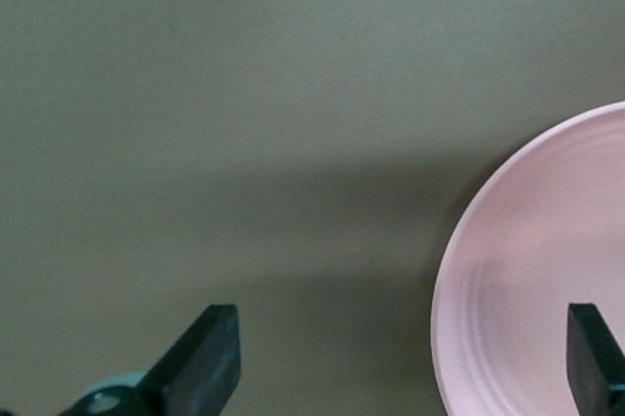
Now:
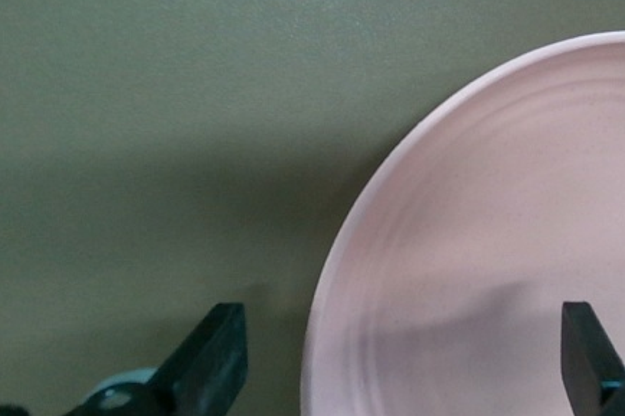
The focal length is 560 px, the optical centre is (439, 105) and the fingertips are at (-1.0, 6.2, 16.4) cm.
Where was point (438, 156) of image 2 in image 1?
[524, 177]
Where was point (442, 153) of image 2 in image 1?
[527, 175]
